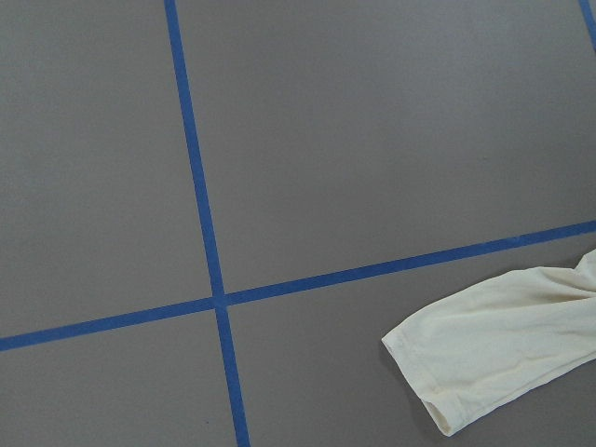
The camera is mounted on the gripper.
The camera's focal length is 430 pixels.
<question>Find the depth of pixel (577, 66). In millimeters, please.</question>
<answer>Estimated at 415 millimeters.</answer>
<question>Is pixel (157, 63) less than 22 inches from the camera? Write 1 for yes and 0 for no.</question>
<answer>1</answer>
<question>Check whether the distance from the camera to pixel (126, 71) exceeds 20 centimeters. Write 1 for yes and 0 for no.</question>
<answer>1</answer>
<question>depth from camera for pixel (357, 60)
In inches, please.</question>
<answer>15.9 inches or so.</answer>
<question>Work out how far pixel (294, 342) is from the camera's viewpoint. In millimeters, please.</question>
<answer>Pixel (294, 342) sits about 359 millimeters away.</answer>
